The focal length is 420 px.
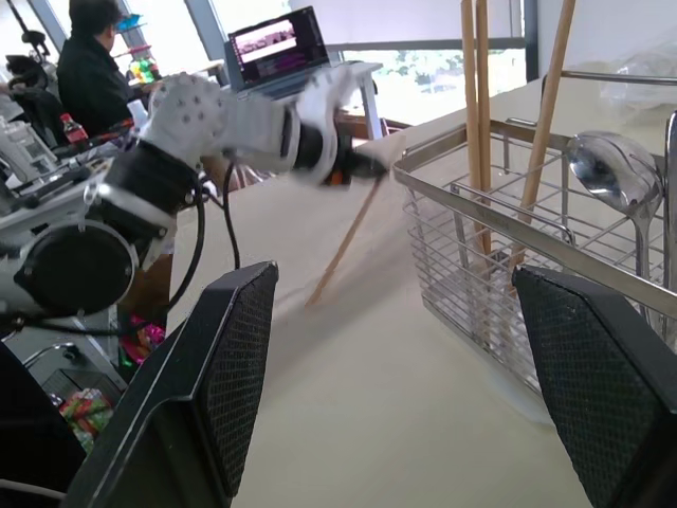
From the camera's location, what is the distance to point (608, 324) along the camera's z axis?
68 mm

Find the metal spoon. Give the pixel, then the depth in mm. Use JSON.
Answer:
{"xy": [608, 175], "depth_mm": 194}

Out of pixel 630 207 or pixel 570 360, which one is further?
pixel 630 207

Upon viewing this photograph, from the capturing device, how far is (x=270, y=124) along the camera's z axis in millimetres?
347

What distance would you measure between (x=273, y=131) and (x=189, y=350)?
0.31 meters

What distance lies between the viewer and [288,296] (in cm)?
43.5

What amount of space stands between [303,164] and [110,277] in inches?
7.20

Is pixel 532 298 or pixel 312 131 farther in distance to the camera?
pixel 312 131

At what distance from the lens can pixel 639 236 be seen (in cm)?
19.7

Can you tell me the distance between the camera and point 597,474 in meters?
0.07

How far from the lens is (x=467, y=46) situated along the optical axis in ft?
0.94

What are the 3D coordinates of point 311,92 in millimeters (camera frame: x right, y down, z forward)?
(-20, -148, 382)

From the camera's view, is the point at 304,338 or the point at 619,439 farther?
the point at 304,338

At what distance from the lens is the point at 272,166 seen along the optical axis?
14.25 inches

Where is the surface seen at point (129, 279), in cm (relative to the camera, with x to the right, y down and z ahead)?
(-14.2, 1.8, 29.0)

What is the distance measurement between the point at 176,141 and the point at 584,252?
0.902ft

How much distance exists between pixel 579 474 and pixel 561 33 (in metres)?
0.23

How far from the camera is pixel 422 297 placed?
0.36m
